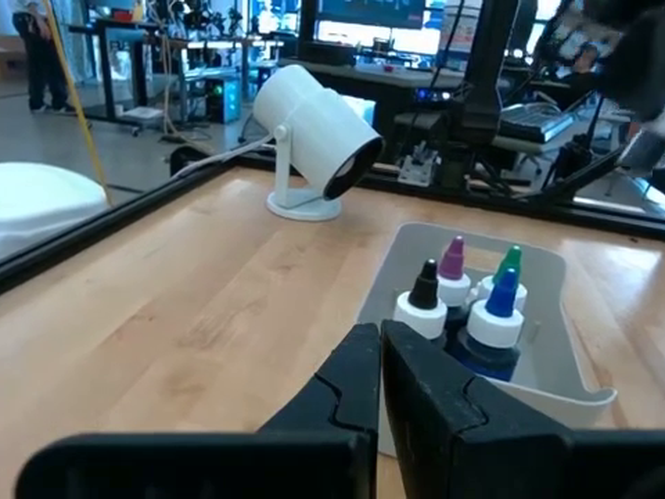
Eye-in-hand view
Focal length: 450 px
Input: depth check: the tray located at <553, 363> beyond the surface at <208, 112>?
Output: No
Input: How far is the surface at <399, 377> from me, looking through this camera? Measure in metres.
Output: 0.087
Input: Estimate how far from the lens the surface at <631, 330> is. Measure in metres.
Output: 0.431
Input: From where the camera stands, is the surface at <248, 248> or the surface at <455, 326> closer?
Output: surface at <455, 326>
